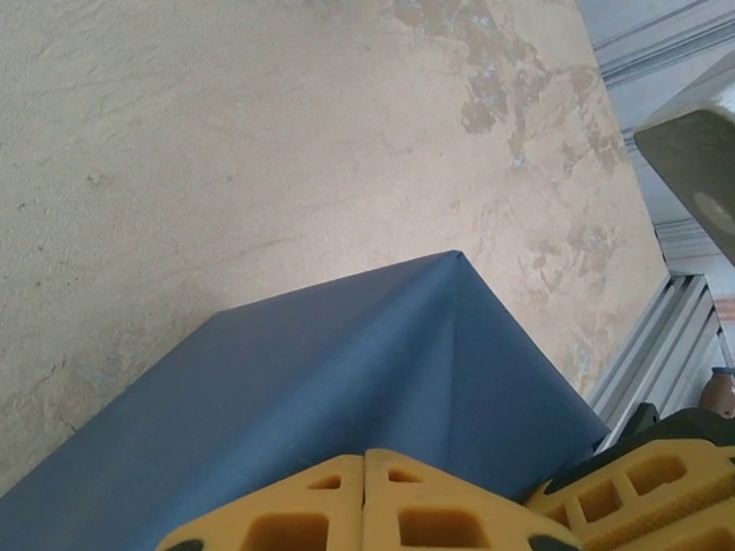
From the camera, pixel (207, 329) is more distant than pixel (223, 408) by 10.1 cm.
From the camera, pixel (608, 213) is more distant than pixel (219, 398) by 35.8 cm.
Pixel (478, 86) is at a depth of 37.3 cm.
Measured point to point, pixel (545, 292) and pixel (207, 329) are 27.6 cm apart.
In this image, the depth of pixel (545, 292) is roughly 40.0 cm.
